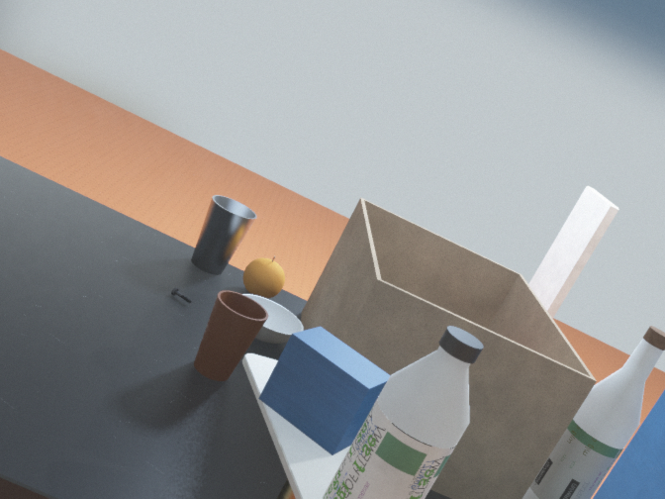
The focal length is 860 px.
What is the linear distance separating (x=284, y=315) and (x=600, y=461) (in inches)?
19.73

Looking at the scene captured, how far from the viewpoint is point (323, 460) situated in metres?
0.756

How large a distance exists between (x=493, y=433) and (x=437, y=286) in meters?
0.398

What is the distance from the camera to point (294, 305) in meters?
1.447

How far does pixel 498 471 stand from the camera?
1072 millimetres

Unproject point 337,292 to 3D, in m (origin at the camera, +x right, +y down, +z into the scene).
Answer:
(0.008, 0.060, 1.194)

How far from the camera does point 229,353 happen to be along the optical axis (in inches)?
41.65

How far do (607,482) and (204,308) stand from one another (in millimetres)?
843

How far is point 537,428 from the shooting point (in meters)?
1.055

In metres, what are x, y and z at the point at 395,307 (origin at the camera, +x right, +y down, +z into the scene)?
(0.074, 0.068, 1.004)

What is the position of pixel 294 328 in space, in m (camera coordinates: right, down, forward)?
(-0.057, 0.119, 1.289)

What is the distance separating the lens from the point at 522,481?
1077 mm

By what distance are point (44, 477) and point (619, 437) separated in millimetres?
686

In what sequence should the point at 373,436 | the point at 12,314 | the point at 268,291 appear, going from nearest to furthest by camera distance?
the point at 373,436 < the point at 12,314 < the point at 268,291

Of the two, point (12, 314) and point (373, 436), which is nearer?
point (373, 436)

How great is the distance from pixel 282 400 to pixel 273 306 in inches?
20.68

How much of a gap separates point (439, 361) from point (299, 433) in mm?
211

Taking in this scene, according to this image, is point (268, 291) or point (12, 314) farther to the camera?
point (268, 291)

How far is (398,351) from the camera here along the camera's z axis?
3.350 feet

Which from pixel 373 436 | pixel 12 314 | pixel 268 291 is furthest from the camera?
pixel 268 291

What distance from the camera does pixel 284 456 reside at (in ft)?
2.405

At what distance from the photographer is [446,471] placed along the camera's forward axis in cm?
107.0
